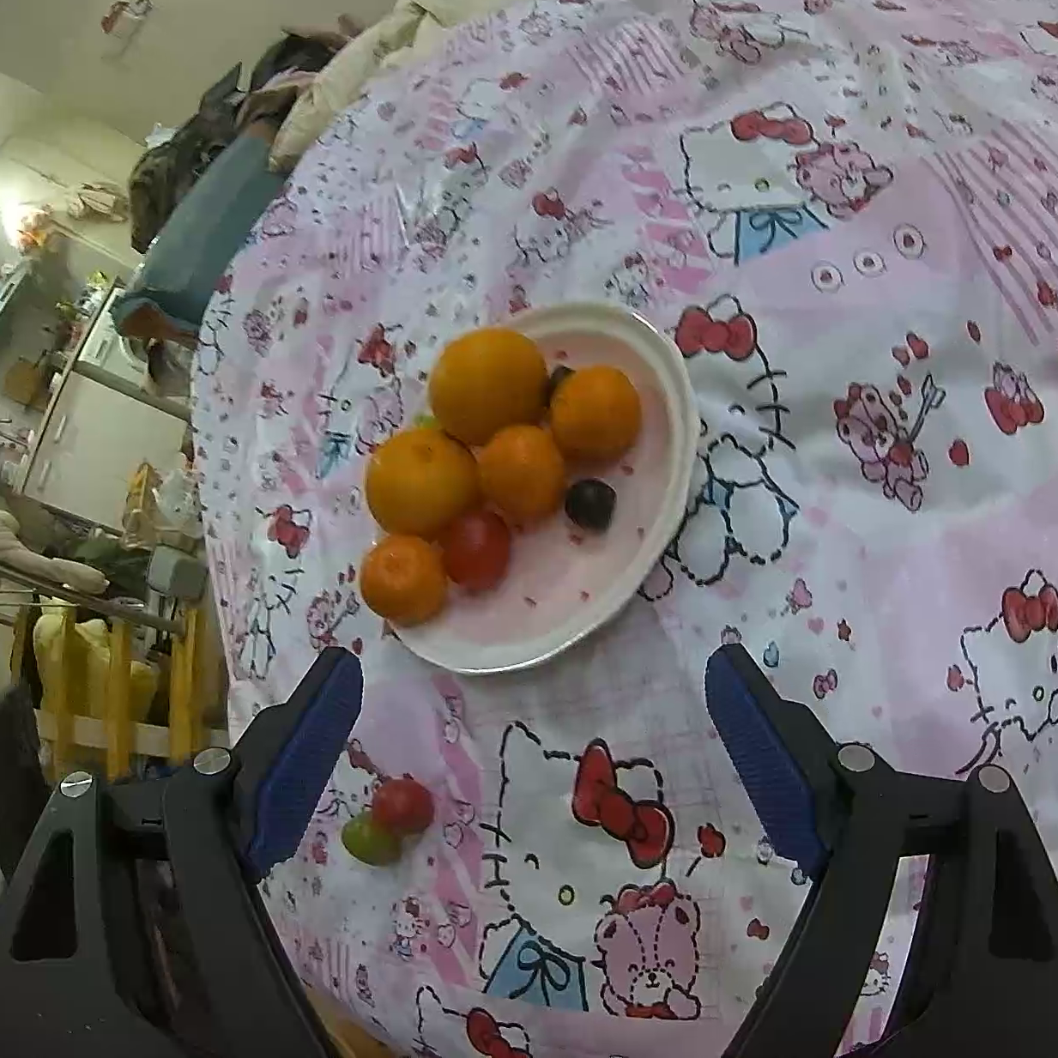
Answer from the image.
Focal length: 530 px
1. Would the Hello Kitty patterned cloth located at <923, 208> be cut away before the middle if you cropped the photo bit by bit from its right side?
yes
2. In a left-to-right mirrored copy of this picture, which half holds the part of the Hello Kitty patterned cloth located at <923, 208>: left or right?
left
